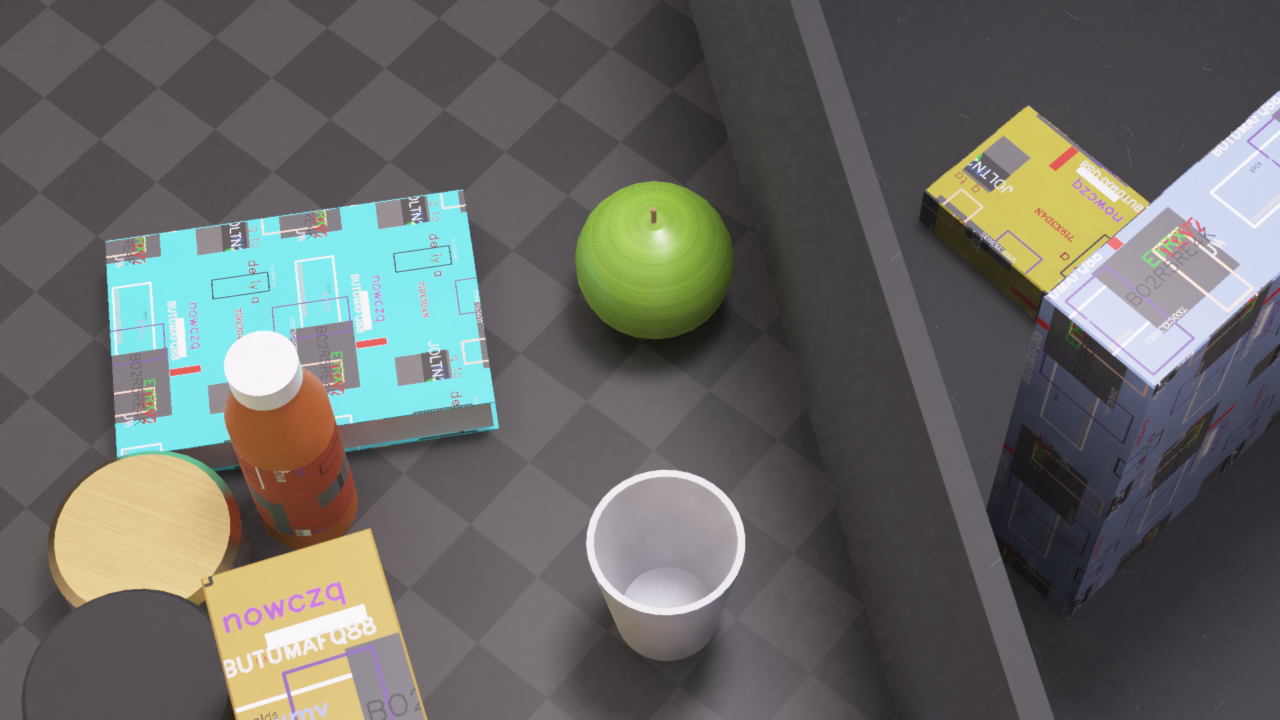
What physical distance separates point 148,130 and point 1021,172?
434 mm

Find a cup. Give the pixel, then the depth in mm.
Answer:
(666, 560), 1013 mm

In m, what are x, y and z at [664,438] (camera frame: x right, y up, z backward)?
(0.011, -0.036, -1.054)

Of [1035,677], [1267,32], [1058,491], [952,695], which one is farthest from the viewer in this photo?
[1267,32]

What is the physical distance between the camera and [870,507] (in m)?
0.949

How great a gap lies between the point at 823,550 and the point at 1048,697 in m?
0.119

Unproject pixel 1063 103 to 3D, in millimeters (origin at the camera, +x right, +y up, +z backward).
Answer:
(212, 128, -1138)

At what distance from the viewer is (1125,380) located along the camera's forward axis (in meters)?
0.829

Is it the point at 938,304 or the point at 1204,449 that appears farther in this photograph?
the point at 938,304

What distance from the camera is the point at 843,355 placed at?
0.940 m

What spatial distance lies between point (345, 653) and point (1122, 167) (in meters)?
0.528

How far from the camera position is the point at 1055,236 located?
1.068 meters

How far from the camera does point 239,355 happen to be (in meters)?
0.925

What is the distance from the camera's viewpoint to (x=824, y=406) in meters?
1.012

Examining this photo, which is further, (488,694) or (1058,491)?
(488,694)

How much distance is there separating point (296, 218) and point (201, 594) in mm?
198

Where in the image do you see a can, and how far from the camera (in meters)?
[146,529], 0.997 meters

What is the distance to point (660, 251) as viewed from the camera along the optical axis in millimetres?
1026

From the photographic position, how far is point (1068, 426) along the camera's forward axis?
2.907ft
